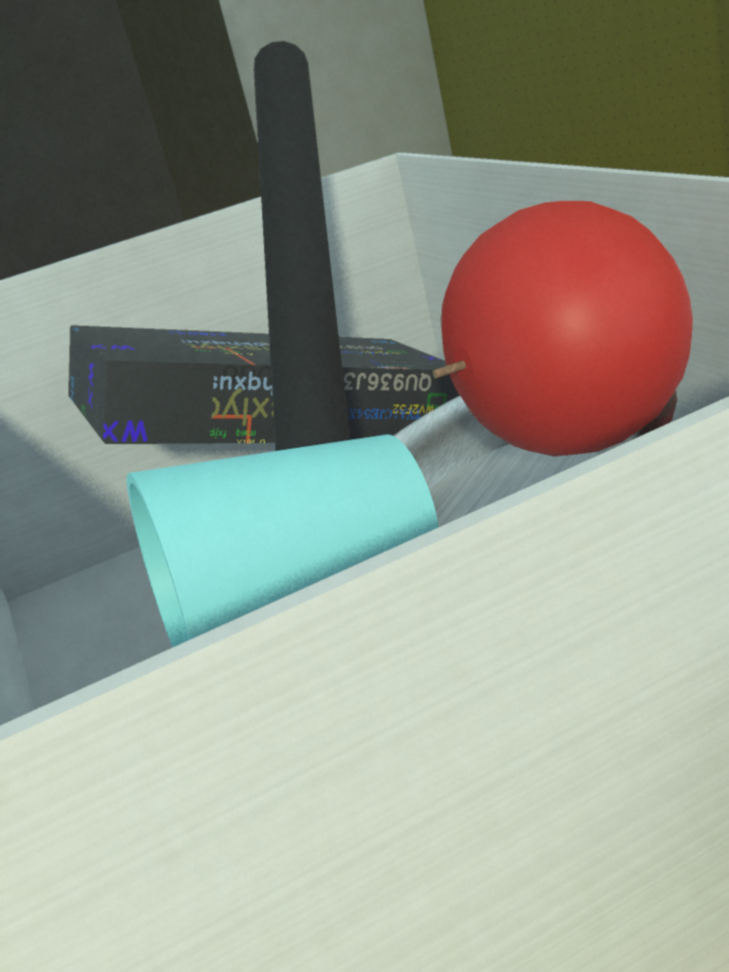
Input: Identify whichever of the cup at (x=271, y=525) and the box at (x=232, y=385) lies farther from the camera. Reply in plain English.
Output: Comparing the box at (x=232, y=385) and the cup at (x=271, y=525), the more distant object is the box.
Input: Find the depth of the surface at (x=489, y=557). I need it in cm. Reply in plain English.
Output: The picture puts the surface at (x=489, y=557) at a depth of 17.9cm.
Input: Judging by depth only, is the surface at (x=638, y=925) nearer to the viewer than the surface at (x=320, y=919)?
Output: No.
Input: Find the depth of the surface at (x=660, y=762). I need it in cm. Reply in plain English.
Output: The estimated depth of the surface at (x=660, y=762) from the camera is 21.8cm.
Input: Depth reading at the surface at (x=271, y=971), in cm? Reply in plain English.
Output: The surface at (x=271, y=971) is at a depth of 19.0cm.
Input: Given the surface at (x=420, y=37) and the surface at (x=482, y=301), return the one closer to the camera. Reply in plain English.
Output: Of the surface at (x=420, y=37) and the surface at (x=482, y=301), the camera is closer to the surface at (x=482, y=301).
